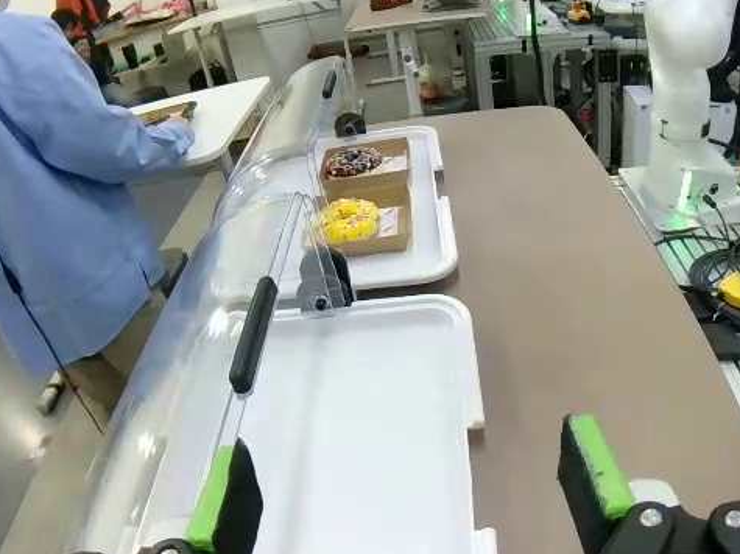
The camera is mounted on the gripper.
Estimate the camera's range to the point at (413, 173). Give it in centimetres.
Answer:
Looks like 87.2 cm.
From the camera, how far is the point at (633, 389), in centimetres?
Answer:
Estimated at 48.8 cm.
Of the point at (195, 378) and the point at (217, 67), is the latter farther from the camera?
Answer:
yes
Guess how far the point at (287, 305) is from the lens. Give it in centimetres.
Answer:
Around 62.3 cm.
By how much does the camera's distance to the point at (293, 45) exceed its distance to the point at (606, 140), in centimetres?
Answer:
Estimated 150.7 cm.
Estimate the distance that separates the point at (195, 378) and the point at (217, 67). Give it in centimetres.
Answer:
Just about 398.4 cm.
